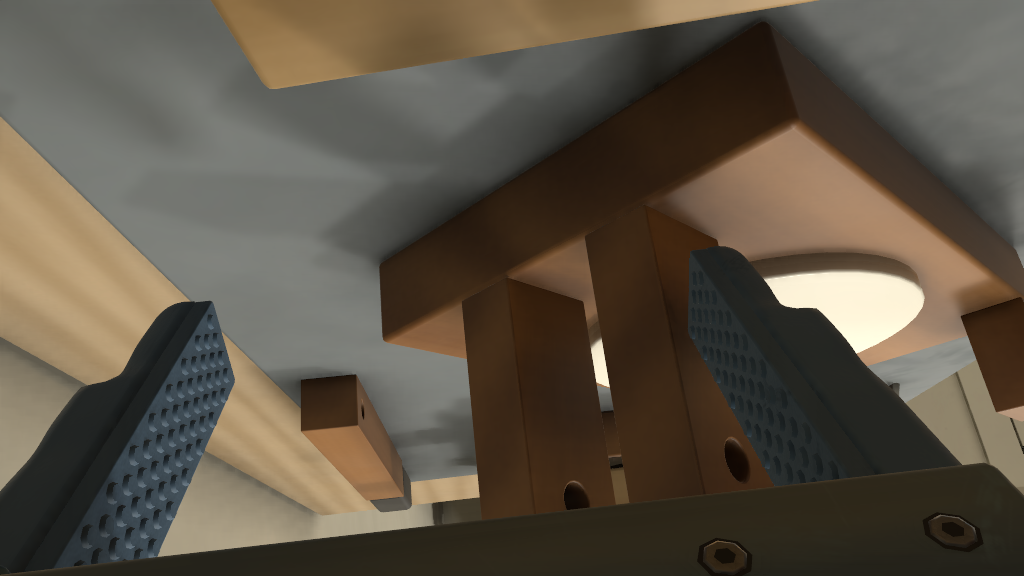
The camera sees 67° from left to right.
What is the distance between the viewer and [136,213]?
0.690ft

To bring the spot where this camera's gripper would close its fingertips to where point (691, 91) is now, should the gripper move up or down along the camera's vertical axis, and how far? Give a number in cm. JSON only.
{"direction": "up", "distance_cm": 5.0}

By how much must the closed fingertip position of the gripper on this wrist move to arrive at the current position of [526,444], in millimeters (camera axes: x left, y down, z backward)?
(-15, 32, -25)

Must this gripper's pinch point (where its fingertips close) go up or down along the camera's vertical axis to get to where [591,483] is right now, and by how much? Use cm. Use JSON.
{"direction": "down", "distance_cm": 4.4}

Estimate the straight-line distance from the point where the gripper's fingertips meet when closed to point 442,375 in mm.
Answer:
208

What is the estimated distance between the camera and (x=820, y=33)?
0.571ft

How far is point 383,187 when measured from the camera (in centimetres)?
21.2

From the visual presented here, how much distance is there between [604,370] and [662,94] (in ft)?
0.386

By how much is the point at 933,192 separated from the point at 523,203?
0.121 metres

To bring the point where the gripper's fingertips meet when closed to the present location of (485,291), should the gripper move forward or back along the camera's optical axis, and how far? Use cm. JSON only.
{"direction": "forward", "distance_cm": 4.8}

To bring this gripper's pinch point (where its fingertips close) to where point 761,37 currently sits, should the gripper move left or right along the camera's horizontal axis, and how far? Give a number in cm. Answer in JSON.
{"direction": "right", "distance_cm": 6.4}

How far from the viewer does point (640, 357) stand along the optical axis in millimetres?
170

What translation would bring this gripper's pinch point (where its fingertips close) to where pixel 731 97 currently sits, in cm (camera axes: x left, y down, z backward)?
(-5.8, -4.7, -0.4)

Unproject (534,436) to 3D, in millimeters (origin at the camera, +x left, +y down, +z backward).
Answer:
(-6, 37, -191)

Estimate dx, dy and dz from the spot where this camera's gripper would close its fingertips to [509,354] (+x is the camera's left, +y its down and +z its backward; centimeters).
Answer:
(-1.1, 1.1, -3.6)

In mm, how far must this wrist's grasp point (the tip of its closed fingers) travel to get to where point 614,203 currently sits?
49

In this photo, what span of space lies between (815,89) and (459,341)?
0.420ft

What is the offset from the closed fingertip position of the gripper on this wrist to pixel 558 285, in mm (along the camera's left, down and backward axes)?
(-24, -7, -53)

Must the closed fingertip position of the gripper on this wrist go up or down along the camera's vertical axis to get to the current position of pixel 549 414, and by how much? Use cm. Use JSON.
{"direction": "down", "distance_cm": 2.6}

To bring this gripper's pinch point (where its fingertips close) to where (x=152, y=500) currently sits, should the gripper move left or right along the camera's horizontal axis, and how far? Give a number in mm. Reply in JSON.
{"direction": "left", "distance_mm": 44}
